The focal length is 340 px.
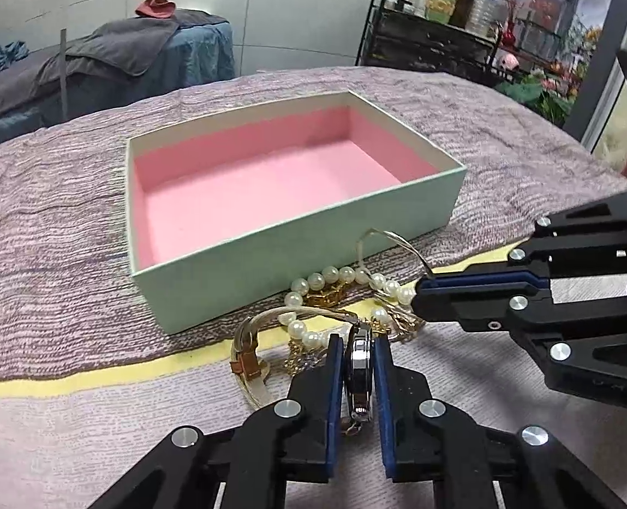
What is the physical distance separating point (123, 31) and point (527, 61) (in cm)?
474.5

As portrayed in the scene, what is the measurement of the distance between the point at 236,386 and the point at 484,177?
270 millimetres

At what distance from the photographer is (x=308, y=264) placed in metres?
0.18

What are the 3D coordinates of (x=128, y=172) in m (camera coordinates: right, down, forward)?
(-0.120, -0.052, 0.188)

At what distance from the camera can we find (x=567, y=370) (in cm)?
7.8

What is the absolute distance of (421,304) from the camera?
0.14 meters

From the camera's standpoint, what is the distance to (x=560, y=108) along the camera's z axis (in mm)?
1719

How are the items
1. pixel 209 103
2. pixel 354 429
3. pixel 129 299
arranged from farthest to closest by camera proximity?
1. pixel 209 103
2. pixel 129 299
3. pixel 354 429

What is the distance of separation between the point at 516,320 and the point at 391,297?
0.08m

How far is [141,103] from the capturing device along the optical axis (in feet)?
1.29

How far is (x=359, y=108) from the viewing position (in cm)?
27.4

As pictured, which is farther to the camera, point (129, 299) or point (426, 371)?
point (129, 299)

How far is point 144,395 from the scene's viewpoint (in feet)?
0.46

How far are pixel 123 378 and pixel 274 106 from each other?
0.749ft

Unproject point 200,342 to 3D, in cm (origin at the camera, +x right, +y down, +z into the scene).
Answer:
(-6.0, 4.5, 16.4)

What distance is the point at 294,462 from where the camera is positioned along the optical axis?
67 millimetres

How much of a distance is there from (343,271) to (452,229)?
0.309ft

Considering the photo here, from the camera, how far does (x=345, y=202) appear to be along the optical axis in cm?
16.3

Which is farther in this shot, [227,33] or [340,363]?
[227,33]

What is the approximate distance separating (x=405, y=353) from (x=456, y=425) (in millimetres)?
92

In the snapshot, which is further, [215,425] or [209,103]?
[209,103]

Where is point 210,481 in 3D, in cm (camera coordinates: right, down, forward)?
(-2.6, 5.3, 6.4)

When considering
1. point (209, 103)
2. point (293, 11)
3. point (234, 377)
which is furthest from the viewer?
point (293, 11)
